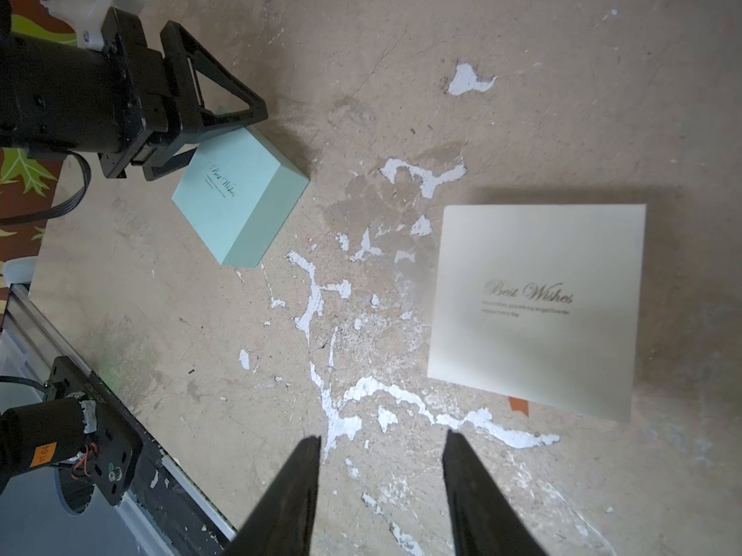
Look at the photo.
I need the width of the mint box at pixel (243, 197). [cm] It's about 9.8 cm across.
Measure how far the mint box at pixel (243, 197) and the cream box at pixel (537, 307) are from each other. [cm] Around 22.4 cm, point to point.
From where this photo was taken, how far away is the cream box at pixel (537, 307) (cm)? Around 15.4 cm.
